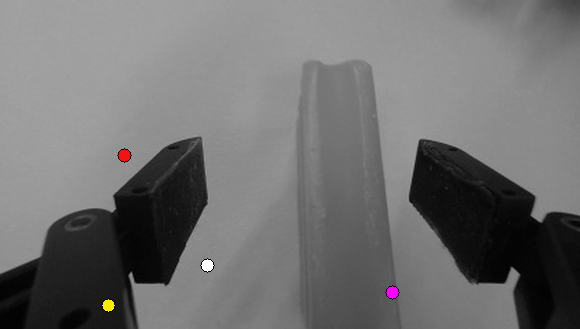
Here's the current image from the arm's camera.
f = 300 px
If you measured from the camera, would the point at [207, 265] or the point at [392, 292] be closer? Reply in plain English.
Looks like the point at [392, 292].
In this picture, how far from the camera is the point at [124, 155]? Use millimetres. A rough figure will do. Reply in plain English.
The depth is 178 millimetres.
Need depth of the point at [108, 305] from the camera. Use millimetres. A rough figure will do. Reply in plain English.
50 millimetres.
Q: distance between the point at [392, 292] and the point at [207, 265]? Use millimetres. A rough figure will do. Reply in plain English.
That's roughly 102 millimetres.
